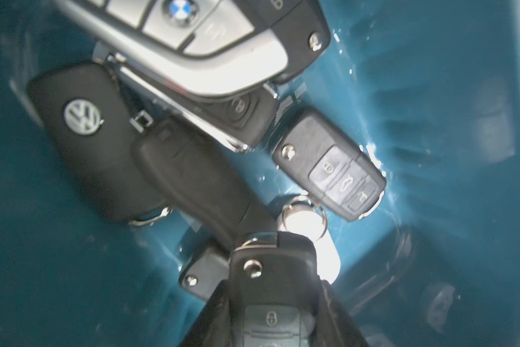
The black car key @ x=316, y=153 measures 0.034 m across.
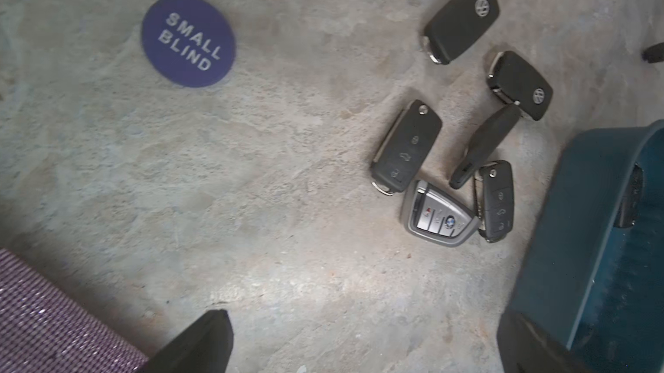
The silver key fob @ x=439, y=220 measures 0.037 m across.
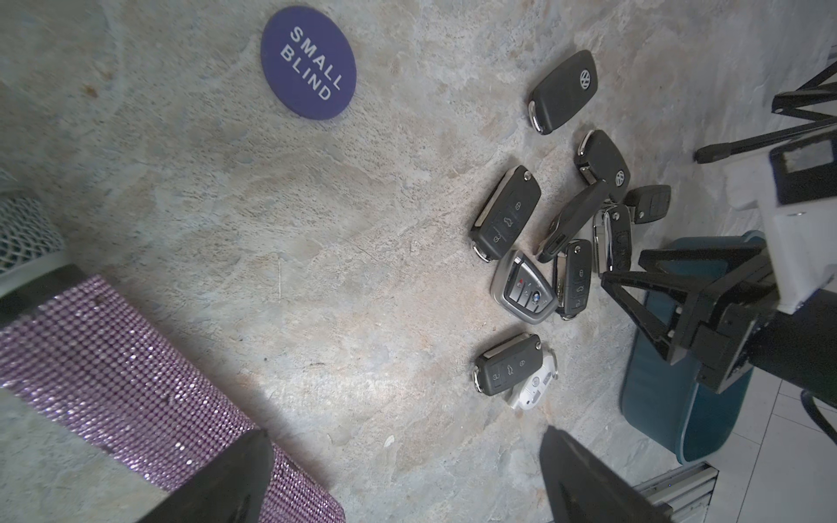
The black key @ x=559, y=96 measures 0.035 m across.
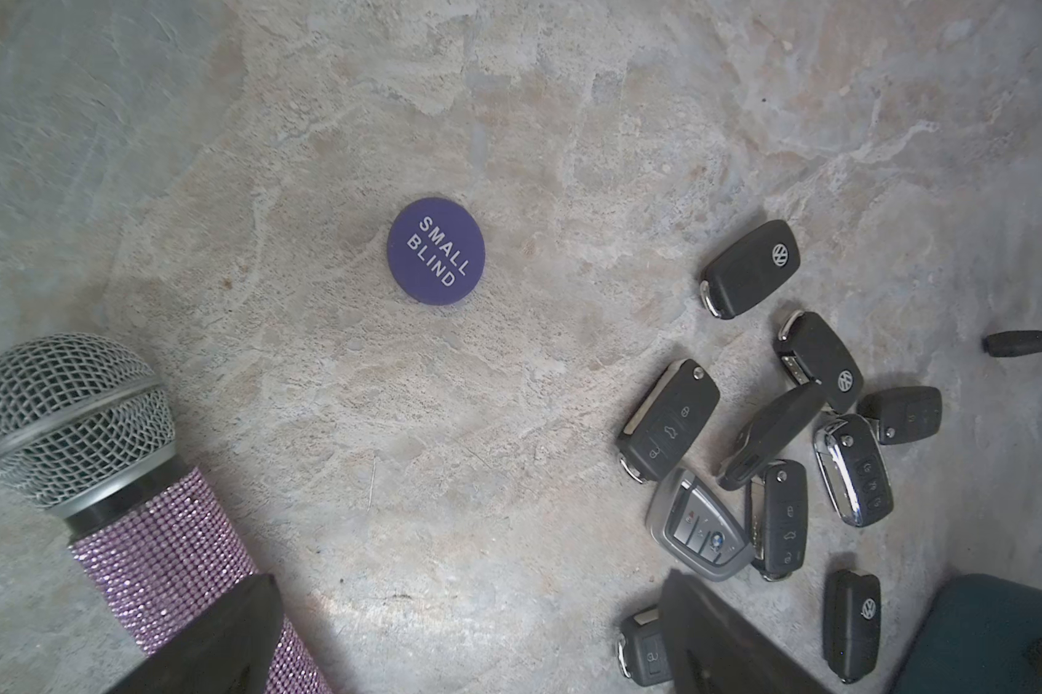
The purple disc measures 0.046 m across.
